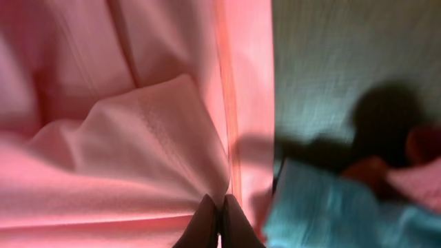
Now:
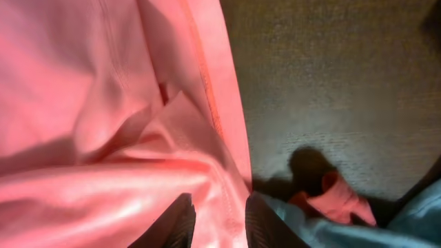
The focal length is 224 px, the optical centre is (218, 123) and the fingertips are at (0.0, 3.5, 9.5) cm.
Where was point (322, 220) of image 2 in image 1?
[410, 207]
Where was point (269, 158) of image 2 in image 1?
[318, 105]
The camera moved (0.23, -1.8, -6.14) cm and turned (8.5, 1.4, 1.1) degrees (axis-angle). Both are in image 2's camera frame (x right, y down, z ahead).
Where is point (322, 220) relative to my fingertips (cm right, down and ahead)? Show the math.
Same point in image 1: (410, 207)
Lens distortion: small
Corrected for the turn = (410, 207) rotated by (-8.5, -1.4, -1.1) degrees = (415, 241)
Parallax in x = 415 − 322 = 93 px
Pixels from centre = 415 − 218 = 197 px
Depth = (focal length × move right − pixels from centre × move ahead) ÷ parallax = (224 × 0.23 − 197 × (-6.14)) ÷ 93 = (51.52 − (-1209.58)) ÷ 93 = 1261.1 ÷ 93 = 13.6 cm
Right of the camera = (x − centre x) × depth ÷ focal length = (322 − 218) × 13.6 ÷ 224 = 6.3 cm
Down from the camera = (y − centre y) × depth ÷ focal length = (220 − 123) × 13.6 ÷ 224 = 5.9 cm
Offset = (right, down, depth) − fingertips = (6.3, 5.9, 13.6) − (0.0, 3.5, 9.5) = (6.3, 2.4, 4.1) cm
If I closed now, would that point be between the fingertips? no
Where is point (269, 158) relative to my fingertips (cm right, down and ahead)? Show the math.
Same point in image 1: (318, 105)
Lens distortion: small
Corrected for the turn = (318, 105) rotated by (-8.5, -1.4, -1.1) degrees = (311, 136)
Parallax in x = 311 − 269 = 42 px
Pixels from centre = 311 − 218 = 93 px
Depth = (focal length × move right − pixels from centre × move ahead) ÷ parallax = (224 × 0.23 − 93 × (-6.14)) ÷ 42 = (51.52 − (-571.02)) ÷ 42 = 622.54 ÷ 42 = 14.8 cm
Right of the camera = (x − centre x) × depth ÷ focal length = (269 − 218) × 14.8 ÷ 224 = 3.4 cm
Down from the camera = (y − centre y) × depth ÷ focal length = (158 − 123) × 14.8 ÷ 224 = 2.3 cm
Offset = (right, down, depth) − fingertips = (3.4, 2.3, 14.8) − (0.0, 3.5, 9.5) = (3.4, -1.2, 5.3) cm
If I closed now, would that point be between the fingertips? no
